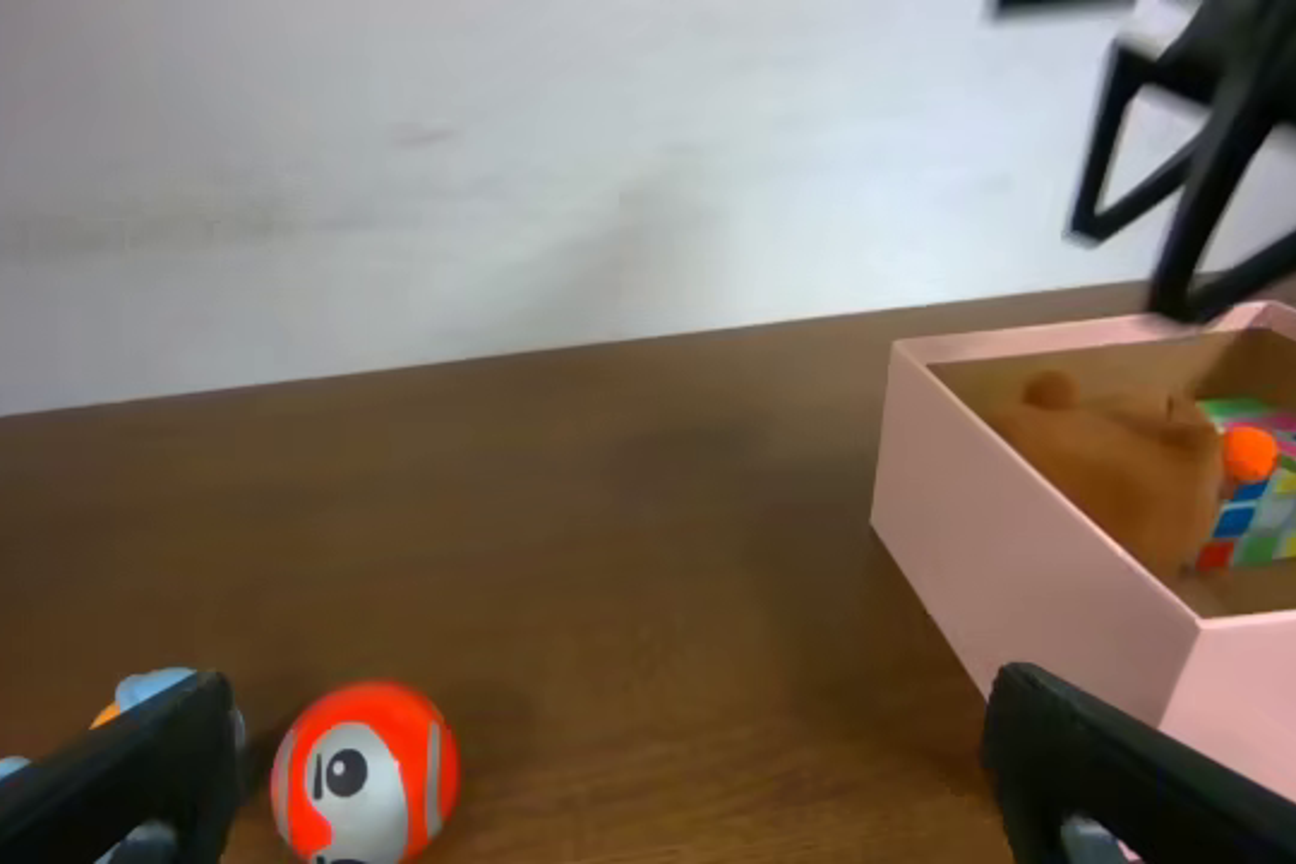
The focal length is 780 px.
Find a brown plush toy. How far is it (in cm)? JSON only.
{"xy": [1124, 447], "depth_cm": 29.8}
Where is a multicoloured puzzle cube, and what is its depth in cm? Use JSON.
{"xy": [1273, 517], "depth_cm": 33.1}
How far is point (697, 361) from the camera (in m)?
0.590
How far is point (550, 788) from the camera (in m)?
0.280
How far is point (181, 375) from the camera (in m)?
0.597
